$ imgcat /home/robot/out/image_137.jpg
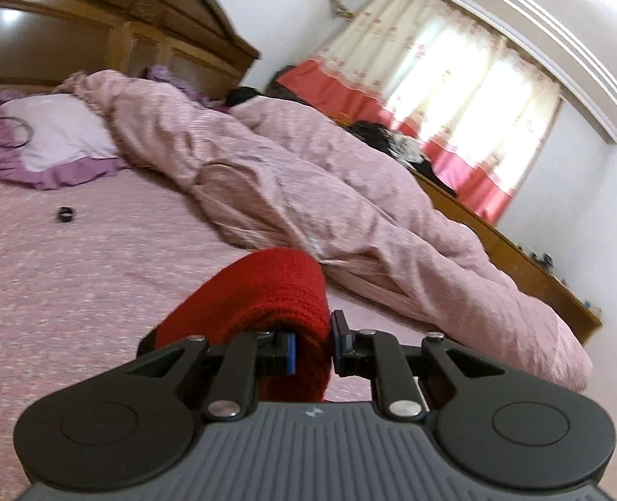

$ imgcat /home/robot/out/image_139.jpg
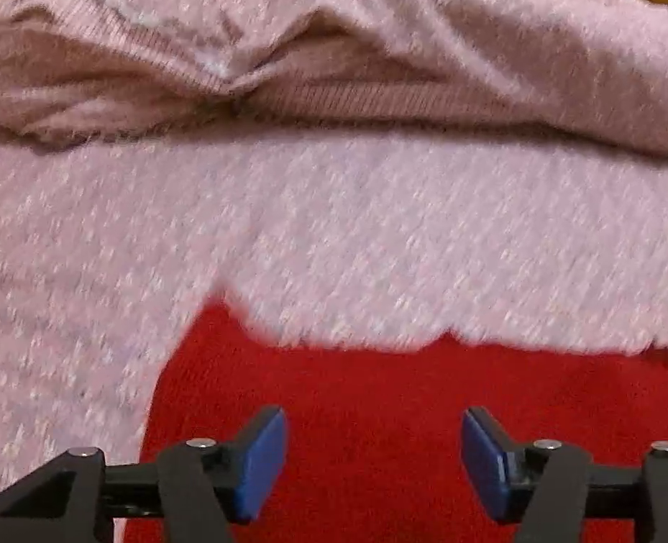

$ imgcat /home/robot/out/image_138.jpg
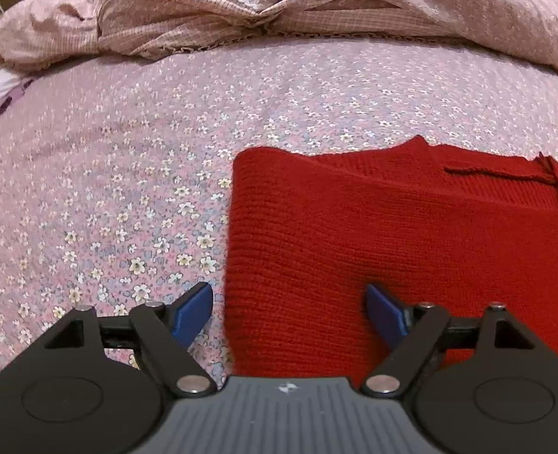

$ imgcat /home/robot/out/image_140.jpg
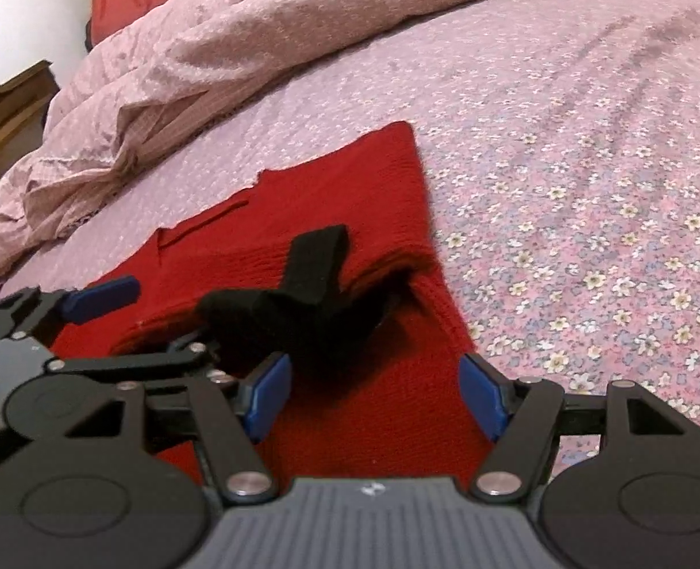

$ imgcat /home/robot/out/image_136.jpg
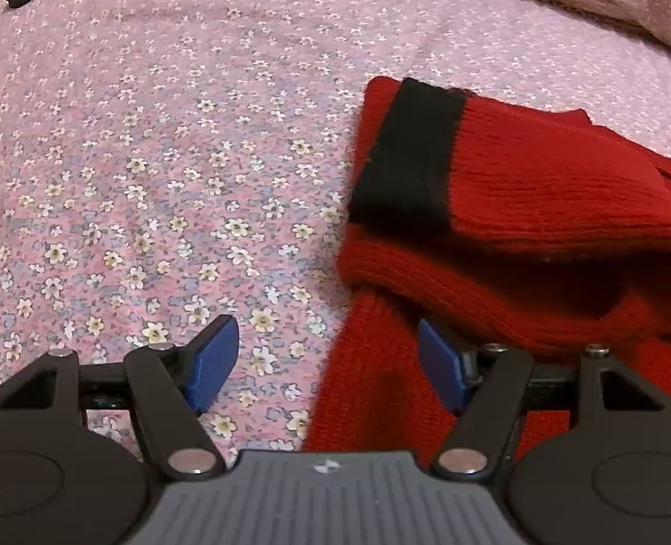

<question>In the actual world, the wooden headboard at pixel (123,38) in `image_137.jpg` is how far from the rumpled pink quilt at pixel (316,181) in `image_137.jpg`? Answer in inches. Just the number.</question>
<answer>36.1</answer>
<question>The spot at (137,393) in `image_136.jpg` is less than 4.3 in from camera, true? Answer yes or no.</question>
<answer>yes</answer>
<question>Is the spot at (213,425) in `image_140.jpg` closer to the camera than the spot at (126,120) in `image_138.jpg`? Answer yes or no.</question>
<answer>yes</answer>
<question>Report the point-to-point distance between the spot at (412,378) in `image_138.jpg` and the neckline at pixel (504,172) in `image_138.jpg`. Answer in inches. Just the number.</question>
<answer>9.6</answer>
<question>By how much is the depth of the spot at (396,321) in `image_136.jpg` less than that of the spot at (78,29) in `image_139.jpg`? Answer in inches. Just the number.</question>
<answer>10.1</answer>
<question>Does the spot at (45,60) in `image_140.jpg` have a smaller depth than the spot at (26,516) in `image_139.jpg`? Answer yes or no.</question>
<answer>no</answer>
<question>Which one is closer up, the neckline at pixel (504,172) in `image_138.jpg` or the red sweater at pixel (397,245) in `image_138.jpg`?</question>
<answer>red sweater</answer>
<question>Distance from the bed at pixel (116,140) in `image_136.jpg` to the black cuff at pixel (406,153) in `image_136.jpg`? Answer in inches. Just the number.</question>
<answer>6.8</answer>
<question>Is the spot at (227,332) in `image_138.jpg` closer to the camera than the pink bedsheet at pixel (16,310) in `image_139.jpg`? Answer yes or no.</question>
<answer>yes</answer>
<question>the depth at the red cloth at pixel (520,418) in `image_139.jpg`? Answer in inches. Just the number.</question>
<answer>10.2</answer>
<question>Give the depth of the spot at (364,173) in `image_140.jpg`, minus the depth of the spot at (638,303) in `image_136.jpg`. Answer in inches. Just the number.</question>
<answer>5.3</answer>
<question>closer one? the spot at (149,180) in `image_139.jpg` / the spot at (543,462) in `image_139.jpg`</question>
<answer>spot at (543,462) in `image_139.jpg`</answer>
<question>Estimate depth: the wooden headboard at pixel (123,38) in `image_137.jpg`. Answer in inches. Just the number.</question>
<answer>29.6</answer>
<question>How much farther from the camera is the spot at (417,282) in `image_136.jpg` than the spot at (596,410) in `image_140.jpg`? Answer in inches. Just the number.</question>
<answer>4.1</answer>
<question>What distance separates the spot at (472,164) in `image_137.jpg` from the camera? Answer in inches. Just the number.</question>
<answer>92.8</answer>
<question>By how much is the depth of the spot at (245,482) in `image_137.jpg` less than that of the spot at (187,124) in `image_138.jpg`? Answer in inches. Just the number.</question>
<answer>10.2</answer>
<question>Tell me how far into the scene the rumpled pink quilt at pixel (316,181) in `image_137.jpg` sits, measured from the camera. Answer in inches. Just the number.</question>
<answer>27.3</answer>
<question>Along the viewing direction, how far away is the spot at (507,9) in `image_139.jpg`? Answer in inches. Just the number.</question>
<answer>18.9</answer>
